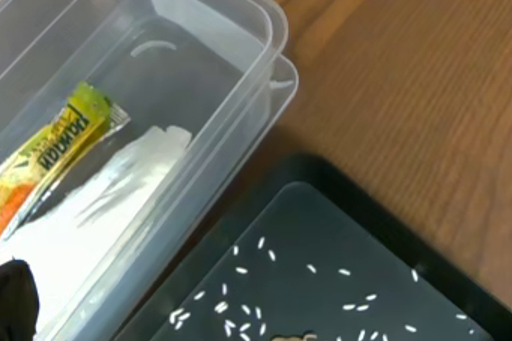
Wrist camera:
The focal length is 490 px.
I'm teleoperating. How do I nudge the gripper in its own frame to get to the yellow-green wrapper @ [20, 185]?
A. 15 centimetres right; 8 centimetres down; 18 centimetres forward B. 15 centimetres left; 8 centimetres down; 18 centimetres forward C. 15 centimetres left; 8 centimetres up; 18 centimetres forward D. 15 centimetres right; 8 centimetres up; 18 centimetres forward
B. 15 centimetres left; 8 centimetres down; 18 centimetres forward
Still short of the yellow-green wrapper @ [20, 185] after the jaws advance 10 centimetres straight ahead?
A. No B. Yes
B. Yes
